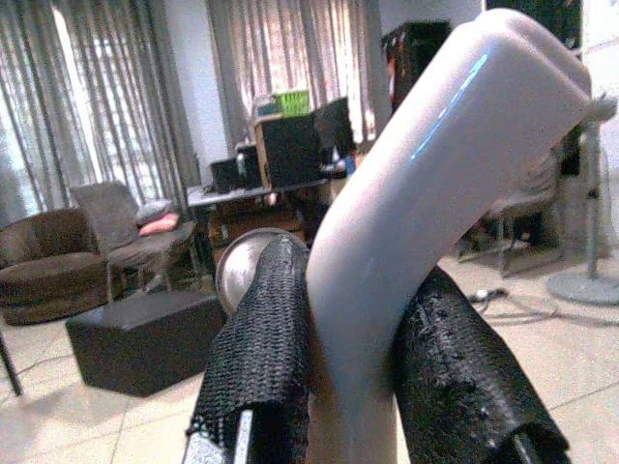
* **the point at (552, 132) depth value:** 3 inches
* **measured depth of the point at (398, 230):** 3 inches
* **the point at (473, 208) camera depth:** 3 inches
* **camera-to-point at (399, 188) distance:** 3 inches
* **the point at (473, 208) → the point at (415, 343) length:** 1 inch
